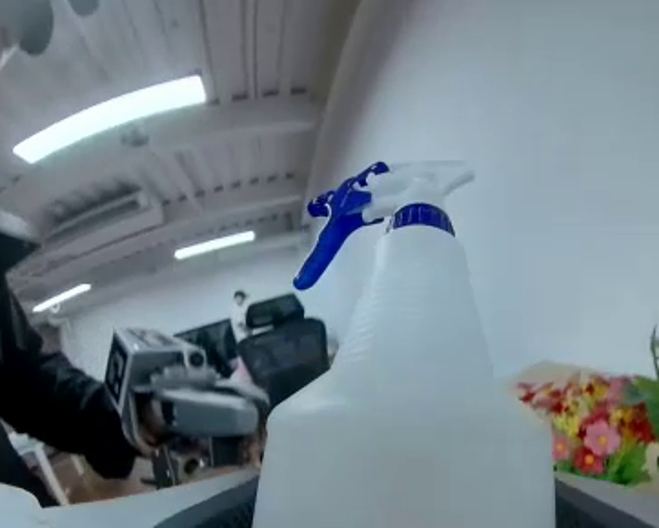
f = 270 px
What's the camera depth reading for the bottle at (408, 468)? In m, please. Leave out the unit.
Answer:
0.045
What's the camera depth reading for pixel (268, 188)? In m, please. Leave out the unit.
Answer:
4.678
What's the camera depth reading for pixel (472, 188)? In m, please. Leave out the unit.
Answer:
1.233
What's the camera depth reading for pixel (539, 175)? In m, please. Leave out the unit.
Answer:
0.866
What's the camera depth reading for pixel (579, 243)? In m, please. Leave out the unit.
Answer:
0.729
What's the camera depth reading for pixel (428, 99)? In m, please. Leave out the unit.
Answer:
1.432
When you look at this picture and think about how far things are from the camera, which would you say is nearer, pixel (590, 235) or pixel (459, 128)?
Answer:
pixel (590, 235)
